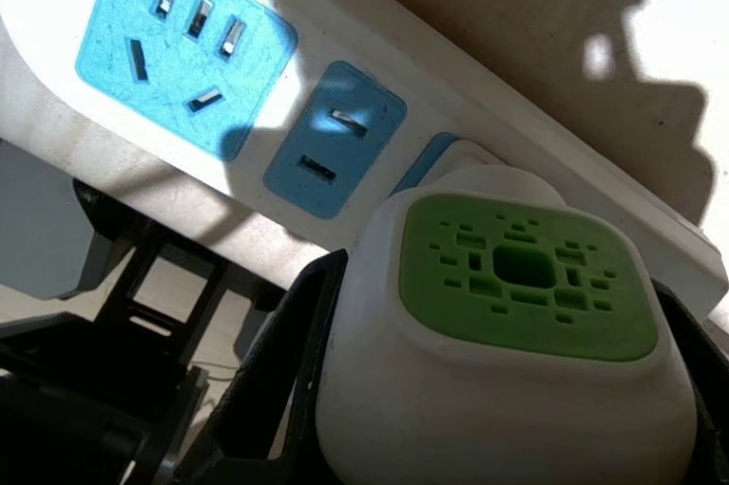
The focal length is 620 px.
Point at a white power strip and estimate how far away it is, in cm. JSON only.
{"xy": [357, 28], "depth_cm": 11.8}
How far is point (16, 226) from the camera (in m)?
0.845
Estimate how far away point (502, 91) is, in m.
0.138
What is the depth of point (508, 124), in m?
0.129
